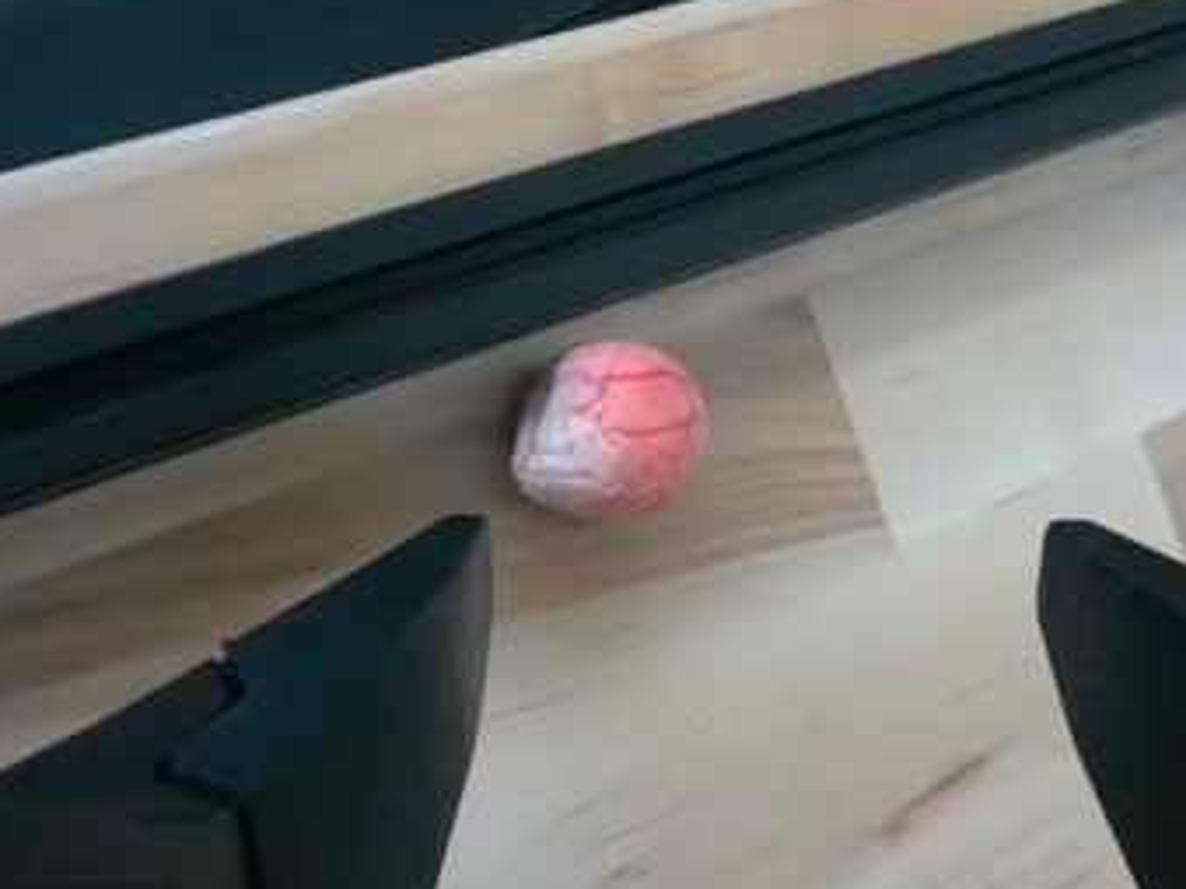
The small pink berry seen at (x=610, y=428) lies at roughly 6 inches from the camera.
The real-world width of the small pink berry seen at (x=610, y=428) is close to 1 inch.
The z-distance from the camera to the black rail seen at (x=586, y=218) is 6 inches.
